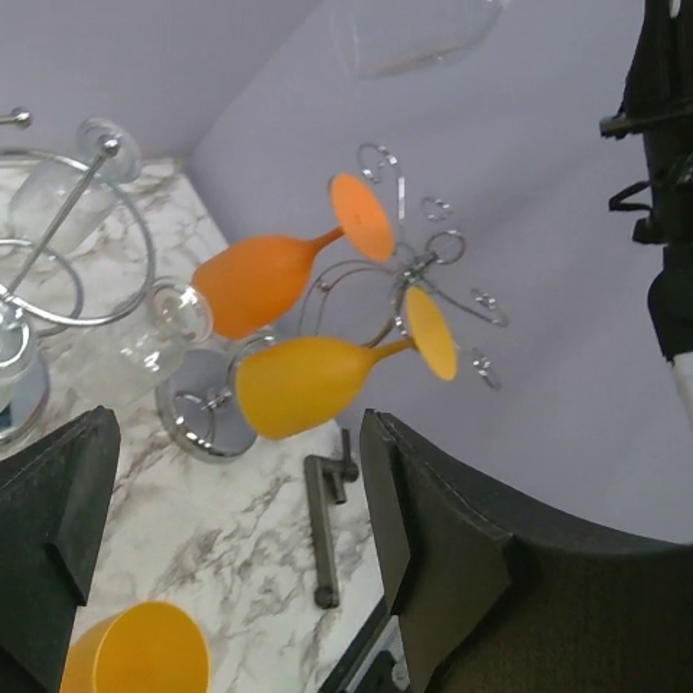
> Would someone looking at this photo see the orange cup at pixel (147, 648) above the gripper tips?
no
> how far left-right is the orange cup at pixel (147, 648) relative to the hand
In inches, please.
left by 2.9 in
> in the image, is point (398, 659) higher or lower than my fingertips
lower
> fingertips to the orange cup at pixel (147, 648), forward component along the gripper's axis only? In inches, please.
about 0.5 in
